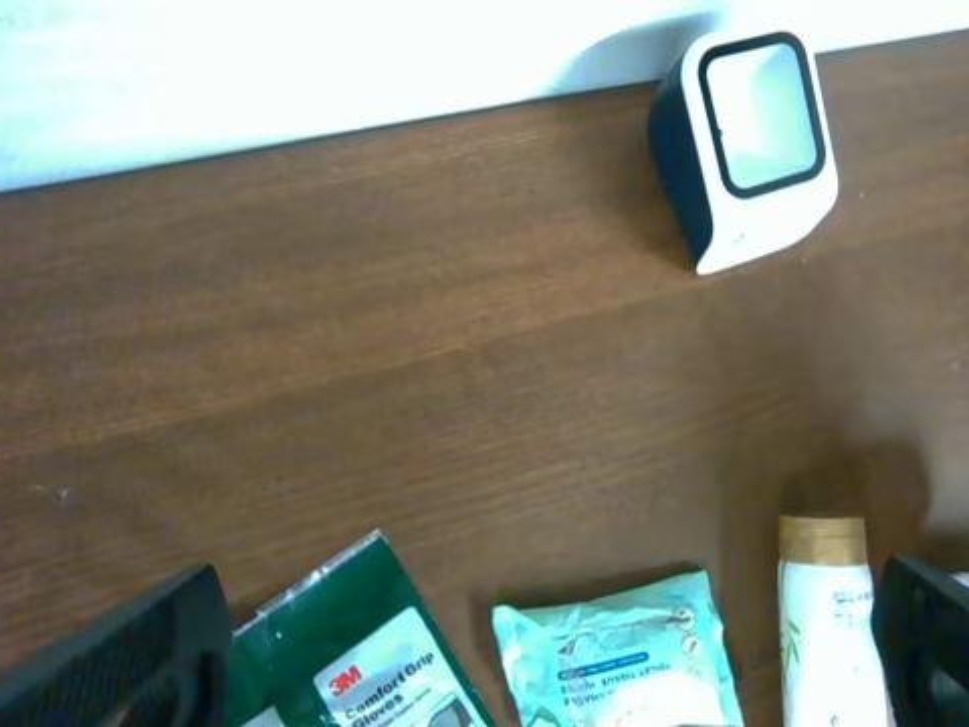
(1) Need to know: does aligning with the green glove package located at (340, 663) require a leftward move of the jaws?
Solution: yes
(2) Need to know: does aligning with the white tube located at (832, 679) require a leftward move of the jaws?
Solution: no
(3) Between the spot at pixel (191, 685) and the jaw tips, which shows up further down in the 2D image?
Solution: the spot at pixel (191, 685)
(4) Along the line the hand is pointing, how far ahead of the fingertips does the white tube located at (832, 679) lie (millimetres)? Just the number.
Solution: 173
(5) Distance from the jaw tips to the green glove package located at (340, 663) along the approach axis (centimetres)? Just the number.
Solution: 16.1
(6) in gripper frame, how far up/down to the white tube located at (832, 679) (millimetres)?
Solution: down 238
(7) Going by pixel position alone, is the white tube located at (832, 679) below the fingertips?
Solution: yes
